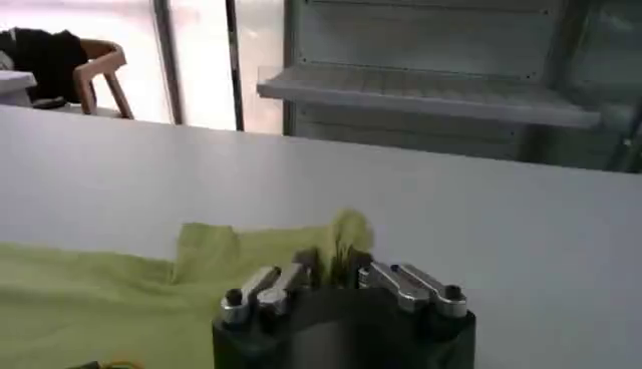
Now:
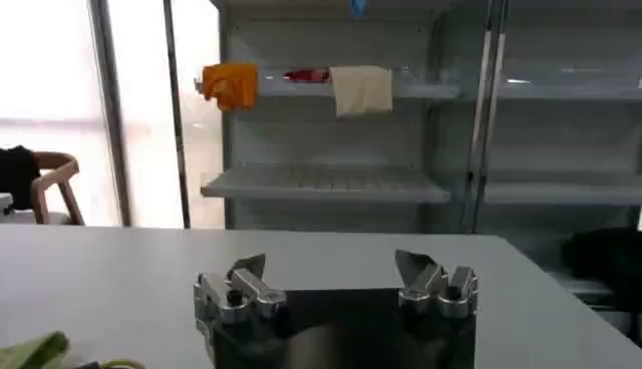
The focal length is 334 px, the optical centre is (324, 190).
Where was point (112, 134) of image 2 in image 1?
[159, 20]
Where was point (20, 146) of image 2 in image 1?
[66, 32]
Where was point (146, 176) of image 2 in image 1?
[197, 73]
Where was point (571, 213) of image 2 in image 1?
out of view
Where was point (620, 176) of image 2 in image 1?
out of view
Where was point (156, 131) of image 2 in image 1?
[207, 17]
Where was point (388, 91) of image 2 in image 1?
out of view
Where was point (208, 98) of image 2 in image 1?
out of view
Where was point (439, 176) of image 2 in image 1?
[572, 93]
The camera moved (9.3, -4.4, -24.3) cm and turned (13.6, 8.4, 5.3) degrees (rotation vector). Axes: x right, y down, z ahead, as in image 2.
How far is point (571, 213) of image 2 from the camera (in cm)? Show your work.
In image 1: out of view, so can't triangulate
Estimated depth ≈ 153.8 cm
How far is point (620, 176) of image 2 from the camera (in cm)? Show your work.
In image 1: out of view, so can't triangulate
Estimated depth ≈ 145.0 cm
